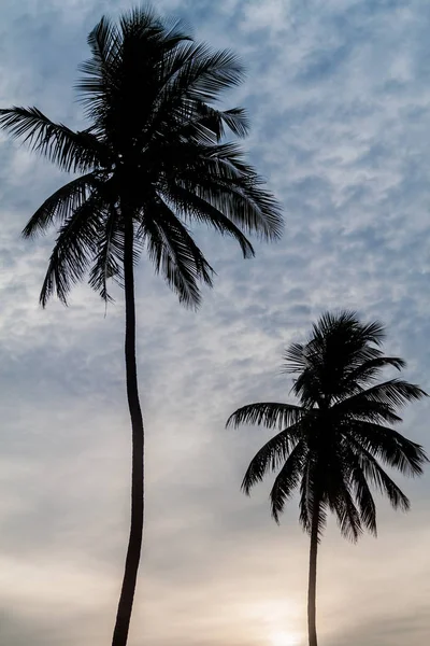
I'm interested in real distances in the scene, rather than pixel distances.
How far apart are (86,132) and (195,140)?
2.67 m

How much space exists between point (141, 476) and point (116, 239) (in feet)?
19.3

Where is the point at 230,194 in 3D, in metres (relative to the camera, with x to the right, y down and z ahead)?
(0.39, -3.23, 20.22)

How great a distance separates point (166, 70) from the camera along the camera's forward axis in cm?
1938

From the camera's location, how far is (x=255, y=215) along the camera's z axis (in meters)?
20.4

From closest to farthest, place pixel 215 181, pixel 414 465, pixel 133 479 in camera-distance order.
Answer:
pixel 133 479 < pixel 215 181 < pixel 414 465

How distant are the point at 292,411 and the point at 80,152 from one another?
555 inches

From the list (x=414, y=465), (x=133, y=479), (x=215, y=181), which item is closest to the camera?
(x=133, y=479)

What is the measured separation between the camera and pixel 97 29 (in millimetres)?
19828

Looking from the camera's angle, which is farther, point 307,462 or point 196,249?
point 307,462

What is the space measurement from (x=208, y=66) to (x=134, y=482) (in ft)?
33.0

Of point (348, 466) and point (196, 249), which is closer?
point (196, 249)

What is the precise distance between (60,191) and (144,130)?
2494 millimetres

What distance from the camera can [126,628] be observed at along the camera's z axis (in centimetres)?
1559

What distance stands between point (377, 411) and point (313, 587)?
6.80m

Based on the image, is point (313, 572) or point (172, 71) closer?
point (172, 71)

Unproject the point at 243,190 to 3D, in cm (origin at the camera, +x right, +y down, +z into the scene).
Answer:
(72, -335, 2025)

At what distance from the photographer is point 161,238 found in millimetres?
19938

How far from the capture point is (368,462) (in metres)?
28.9

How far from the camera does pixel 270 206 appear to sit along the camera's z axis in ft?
66.6

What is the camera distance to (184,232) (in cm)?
1962

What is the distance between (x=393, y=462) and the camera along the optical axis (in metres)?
27.9

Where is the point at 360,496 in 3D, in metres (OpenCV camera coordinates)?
(5.22, 6.23, 28.81)
